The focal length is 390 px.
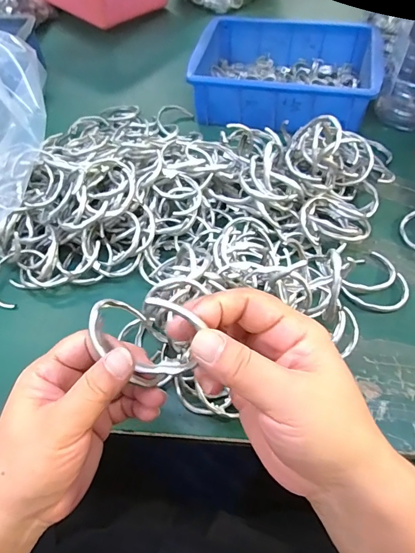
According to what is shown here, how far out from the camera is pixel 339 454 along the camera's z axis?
17.2cm

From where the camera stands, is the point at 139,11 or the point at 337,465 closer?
the point at 337,465

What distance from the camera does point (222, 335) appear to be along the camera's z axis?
0.19 m

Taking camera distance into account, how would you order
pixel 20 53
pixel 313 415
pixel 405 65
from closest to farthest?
pixel 313 415
pixel 20 53
pixel 405 65

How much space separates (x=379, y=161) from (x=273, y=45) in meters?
0.26

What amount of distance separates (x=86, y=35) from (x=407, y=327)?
2.432 ft

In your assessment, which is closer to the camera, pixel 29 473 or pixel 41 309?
pixel 29 473

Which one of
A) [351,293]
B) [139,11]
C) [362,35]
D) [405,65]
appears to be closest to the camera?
[351,293]

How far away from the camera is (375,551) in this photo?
19.1 cm

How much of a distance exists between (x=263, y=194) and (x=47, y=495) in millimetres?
297

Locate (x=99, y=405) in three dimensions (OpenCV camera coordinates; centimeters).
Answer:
(-5.8, 7.0, 20.7)

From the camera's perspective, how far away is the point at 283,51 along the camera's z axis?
1.926 feet

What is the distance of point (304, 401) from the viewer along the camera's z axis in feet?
0.55

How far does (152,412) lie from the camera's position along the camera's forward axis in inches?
9.69

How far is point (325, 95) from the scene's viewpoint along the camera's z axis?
473mm

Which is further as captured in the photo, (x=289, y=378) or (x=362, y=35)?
(x=362, y=35)

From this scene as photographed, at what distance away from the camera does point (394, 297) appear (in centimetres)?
37.5

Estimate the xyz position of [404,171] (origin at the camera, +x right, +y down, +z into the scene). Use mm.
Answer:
(241, -129, 473)

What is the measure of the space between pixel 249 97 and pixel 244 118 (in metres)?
0.03

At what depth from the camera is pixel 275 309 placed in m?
0.20

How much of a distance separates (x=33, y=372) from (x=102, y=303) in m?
0.06

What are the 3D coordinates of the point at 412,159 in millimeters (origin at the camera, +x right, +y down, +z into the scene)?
(258, -147, 484)

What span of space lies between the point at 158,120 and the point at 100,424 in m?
0.42
